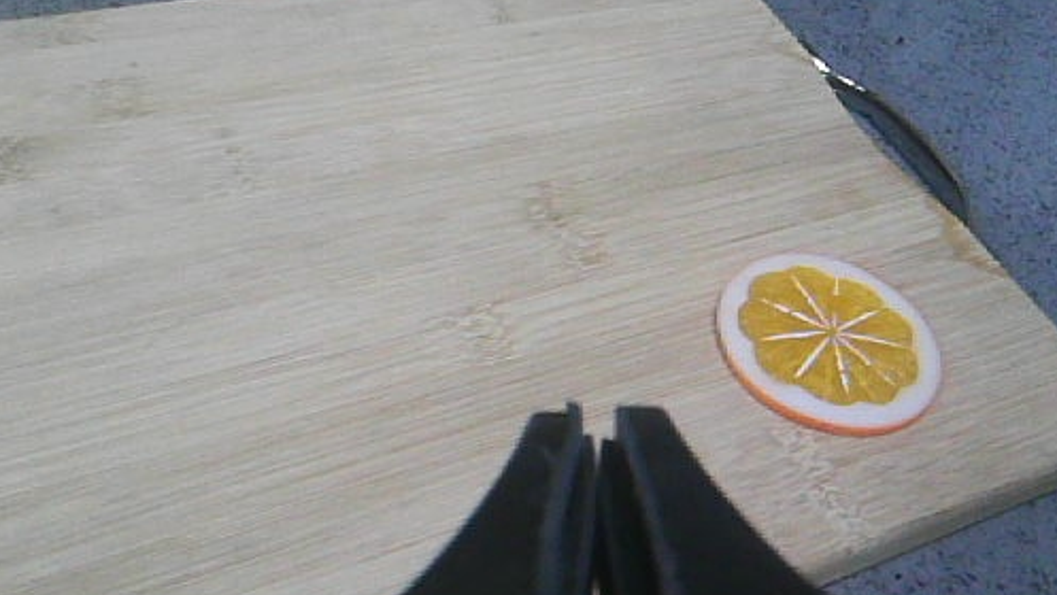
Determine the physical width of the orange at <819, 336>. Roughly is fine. 6 cm.
